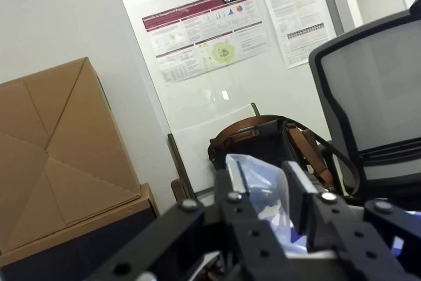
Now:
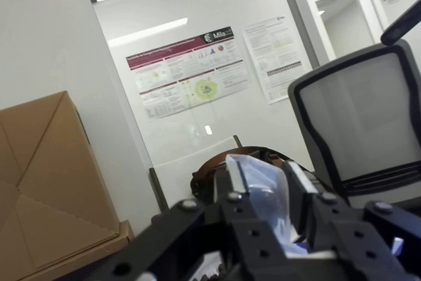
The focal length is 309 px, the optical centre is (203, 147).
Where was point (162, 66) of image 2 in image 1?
[179, 28]
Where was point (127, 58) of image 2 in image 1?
[143, 19]
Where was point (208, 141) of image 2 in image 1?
[225, 107]
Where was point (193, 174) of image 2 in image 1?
[210, 140]
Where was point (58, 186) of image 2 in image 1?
[83, 150]
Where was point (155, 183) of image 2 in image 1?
[173, 149]
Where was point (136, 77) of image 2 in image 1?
[152, 40]
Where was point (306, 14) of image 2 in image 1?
out of view
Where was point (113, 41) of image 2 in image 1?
[129, 1]
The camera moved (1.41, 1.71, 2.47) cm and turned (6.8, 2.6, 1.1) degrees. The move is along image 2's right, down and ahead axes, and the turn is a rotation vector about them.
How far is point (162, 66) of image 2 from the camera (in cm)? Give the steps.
Match in image 1: (179, 28)
Lens distortion: small
Corrected for the turn = (179, 28) rotated by (-6.8, -2.6, -1.1) degrees = (164, 69)
Disparity in y = 69 − 66 = 3 px, too small to triangulate
Depth ≈ 267.9 cm
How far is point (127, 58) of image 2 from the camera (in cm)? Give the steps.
Match in image 1: (143, 19)
Lens distortion: small
Corrected for the turn = (143, 19) rotated by (-6.8, -2.6, -1.1) degrees = (129, 60)
Disparity in x = 129 − 127 = 2 px, too small to triangulate
Depth ≈ 263.3 cm
